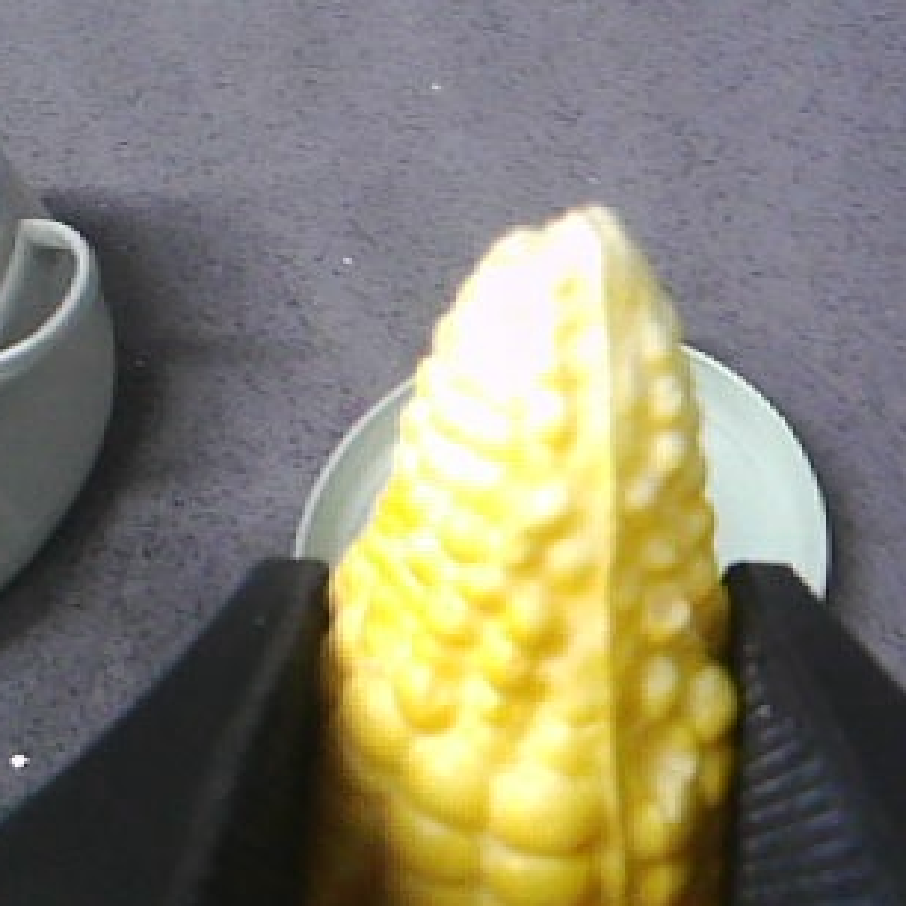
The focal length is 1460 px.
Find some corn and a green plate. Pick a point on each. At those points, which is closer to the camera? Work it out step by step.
Corn: at (525, 762), depth: about 9.9 cm
Green plate: at (762, 490), depth: about 53.3 cm
Depths: 9.9 < 53.3
Answer: corn
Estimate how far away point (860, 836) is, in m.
0.080
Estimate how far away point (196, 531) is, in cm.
58.5
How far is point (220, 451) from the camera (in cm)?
60.9
